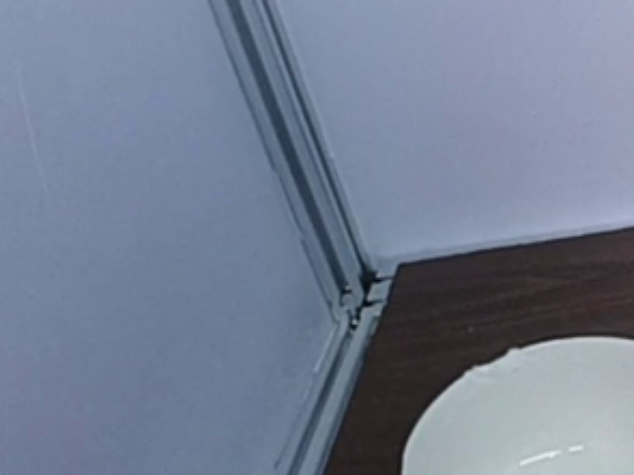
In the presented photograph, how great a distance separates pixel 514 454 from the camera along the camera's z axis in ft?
0.841

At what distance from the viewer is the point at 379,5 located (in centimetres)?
45.3

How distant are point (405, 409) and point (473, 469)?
0.109 m

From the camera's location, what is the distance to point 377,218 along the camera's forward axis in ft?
1.729

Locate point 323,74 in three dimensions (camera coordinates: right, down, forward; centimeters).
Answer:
(0.3, -11.1, 48.7)

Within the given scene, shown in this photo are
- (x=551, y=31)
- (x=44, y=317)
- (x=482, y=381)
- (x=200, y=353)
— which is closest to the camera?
(x=482, y=381)

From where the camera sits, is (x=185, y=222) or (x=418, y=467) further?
(x=185, y=222)

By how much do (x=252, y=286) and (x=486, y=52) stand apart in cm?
20.9

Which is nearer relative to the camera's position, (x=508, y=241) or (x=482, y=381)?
(x=482, y=381)

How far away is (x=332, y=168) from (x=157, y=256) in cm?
19.0

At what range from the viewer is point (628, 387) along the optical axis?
24.2 cm

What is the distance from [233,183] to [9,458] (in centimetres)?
23.2

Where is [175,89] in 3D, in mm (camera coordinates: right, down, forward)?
(-81, -83, 399)

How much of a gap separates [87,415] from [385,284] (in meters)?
0.256

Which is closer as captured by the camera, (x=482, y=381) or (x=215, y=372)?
(x=482, y=381)

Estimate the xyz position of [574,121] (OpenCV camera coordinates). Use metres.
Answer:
(0.166, -0.078, 0.448)

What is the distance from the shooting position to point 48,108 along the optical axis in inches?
12.01

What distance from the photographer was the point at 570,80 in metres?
0.437

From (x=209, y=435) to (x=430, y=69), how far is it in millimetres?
267

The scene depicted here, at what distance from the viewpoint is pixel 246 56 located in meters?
0.467

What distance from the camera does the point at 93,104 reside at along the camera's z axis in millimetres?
333

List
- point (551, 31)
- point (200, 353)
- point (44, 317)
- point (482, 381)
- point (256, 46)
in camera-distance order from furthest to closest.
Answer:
point (256, 46) → point (551, 31) → point (200, 353) → point (44, 317) → point (482, 381)

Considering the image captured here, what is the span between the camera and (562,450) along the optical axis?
255mm
